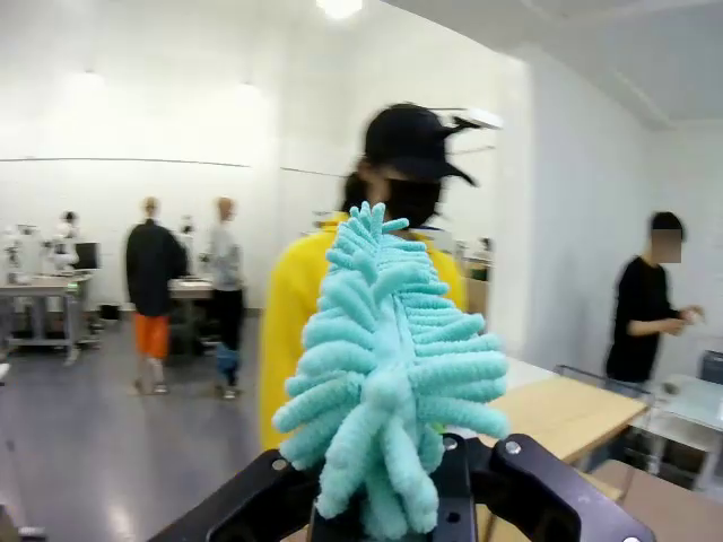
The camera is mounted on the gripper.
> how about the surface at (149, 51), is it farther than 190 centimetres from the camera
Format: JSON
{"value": true}
